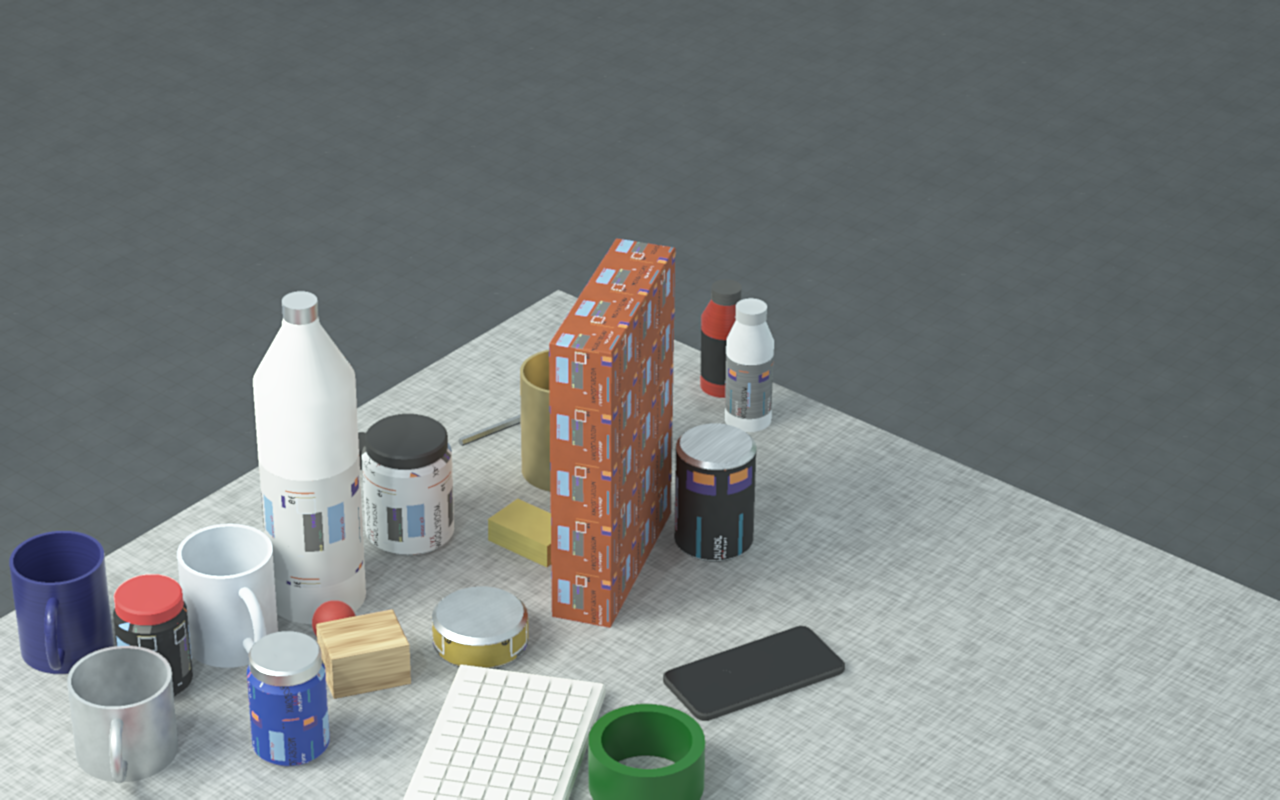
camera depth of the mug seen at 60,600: 265 cm
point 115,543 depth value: 423 cm
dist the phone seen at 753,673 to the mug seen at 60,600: 60 cm
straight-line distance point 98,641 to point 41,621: 6 cm
